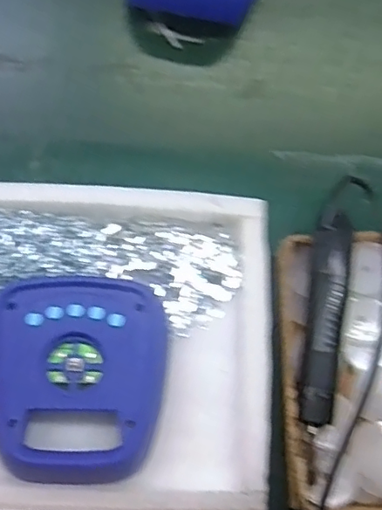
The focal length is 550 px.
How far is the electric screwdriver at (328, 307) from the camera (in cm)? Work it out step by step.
Edges: (335, 211), (313, 427)
True size across the line of sight ≈ 19.4 cm
Size in the image = √((335 − 313)² + (427 − 211)²) = 217 px
Depth = focal length × true size / size in the image = 550 × 19.4 / 217 = 49.2 cm
